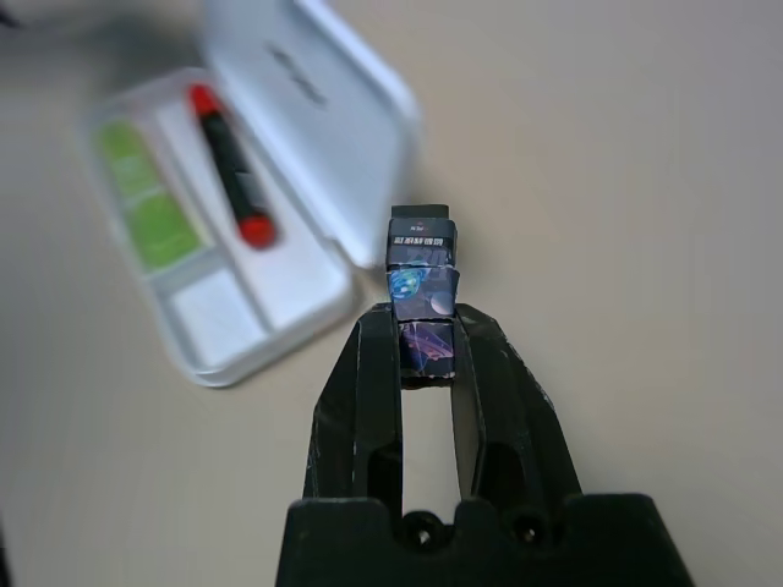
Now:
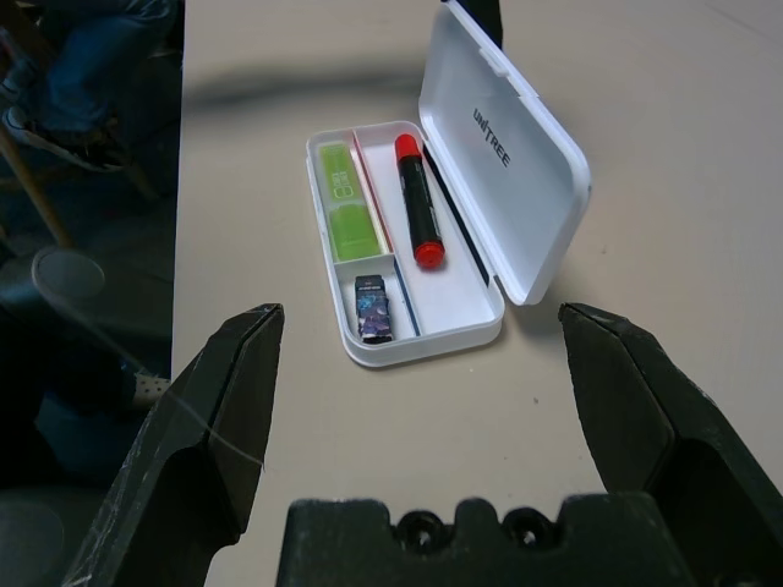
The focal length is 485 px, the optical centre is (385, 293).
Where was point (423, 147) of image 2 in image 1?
[221, 97]
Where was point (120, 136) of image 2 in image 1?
out of view
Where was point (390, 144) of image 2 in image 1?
[182, 102]
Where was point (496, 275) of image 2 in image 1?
[334, 238]
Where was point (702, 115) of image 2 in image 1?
out of view
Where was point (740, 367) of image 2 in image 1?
[592, 259]
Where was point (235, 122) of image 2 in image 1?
out of view
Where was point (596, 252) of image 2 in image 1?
[436, 174]
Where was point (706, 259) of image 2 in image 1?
[543, 152]
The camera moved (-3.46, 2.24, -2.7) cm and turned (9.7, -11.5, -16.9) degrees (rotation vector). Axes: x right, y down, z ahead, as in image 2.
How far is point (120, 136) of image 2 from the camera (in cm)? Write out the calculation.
Match in image 1: out of view, so can't triangulate
Estimated depth ~ 113.8 cm
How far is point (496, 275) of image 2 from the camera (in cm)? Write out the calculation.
Match in image 1: (334, 238)
Lens distortion: small
Corrected for the turn = (334, 238) rotated by (-9.7, 11.5, 16.9) degrees = (437, 321)
Disparity in x = 437 - 496 = -59 px
Pixels from centre = 437 - 385 = 52 px
Depth = (focal length * move right - pixels from centre * move ahead) / disparity = (485 * (-3.46) - 52 * (-2.7)) / (-59) = (-1678.1 - (-140.4)) / (-59) = -1537.7 / (-59) = 26.1 cm
